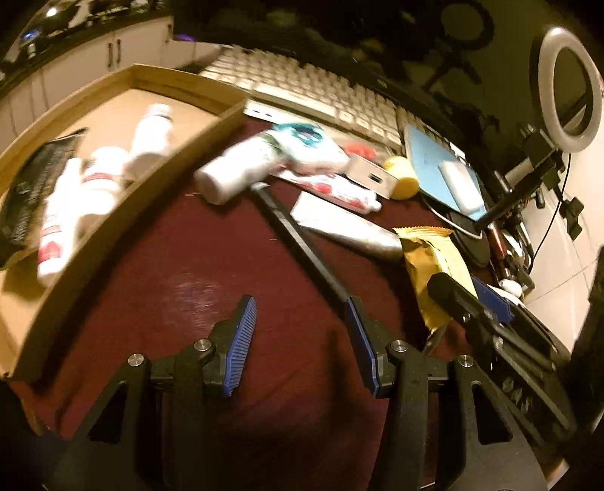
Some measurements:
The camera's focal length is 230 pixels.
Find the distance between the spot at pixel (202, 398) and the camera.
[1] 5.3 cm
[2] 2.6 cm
[1]
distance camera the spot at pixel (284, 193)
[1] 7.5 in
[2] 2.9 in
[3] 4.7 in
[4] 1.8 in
[1]
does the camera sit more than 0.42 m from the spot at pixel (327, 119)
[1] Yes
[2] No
[2]
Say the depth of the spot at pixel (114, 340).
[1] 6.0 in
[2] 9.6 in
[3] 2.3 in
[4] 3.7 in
[4]
